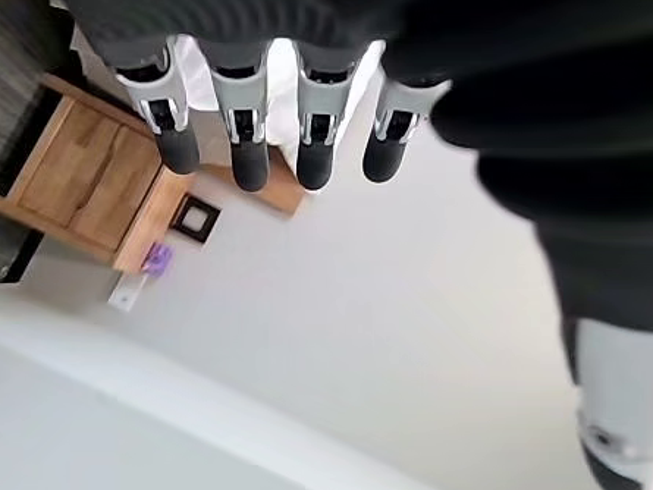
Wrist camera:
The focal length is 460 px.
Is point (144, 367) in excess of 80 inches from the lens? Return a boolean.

false

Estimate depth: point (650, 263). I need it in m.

0.10 metres

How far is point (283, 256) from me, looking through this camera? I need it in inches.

56 inches

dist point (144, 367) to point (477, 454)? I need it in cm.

104 centimetres

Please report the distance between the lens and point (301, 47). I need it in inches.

4 inches

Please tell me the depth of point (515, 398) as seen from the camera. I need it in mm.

1456 millimetres

